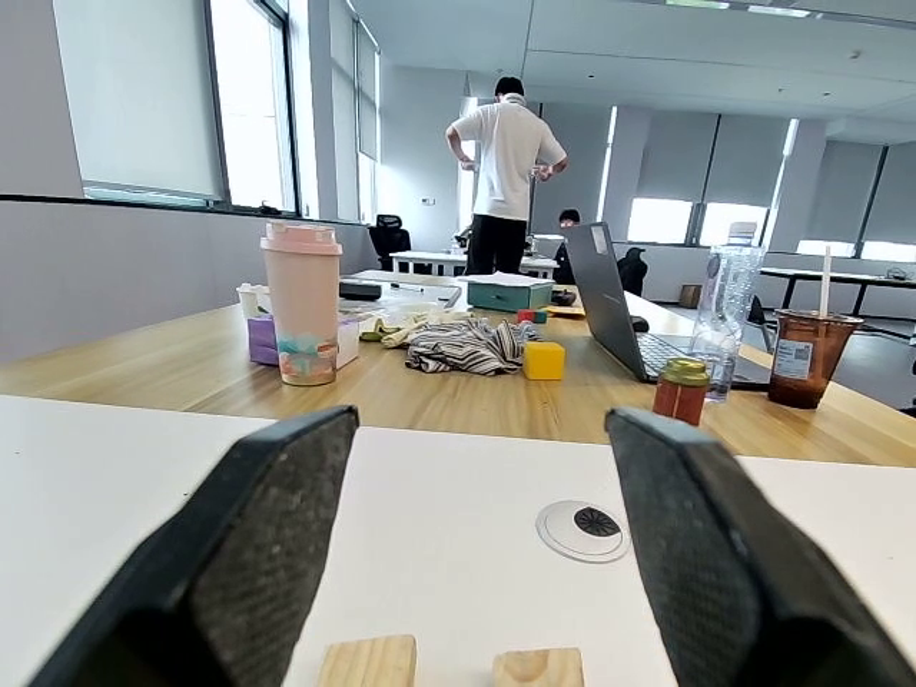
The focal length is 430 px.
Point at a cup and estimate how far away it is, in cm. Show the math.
Position in the image: (304, 301)
Edges: (301, 225), (301, 385)
Size in the image = 385 - 225 = 160 px
Actual size ≈ 18.3 cm
Distance from the camera = focal length * actual size / size in the image = 430 * 18.3 / 160 = 49.2 cm
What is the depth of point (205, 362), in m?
0.569
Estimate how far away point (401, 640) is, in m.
0.179
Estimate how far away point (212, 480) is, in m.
0.062
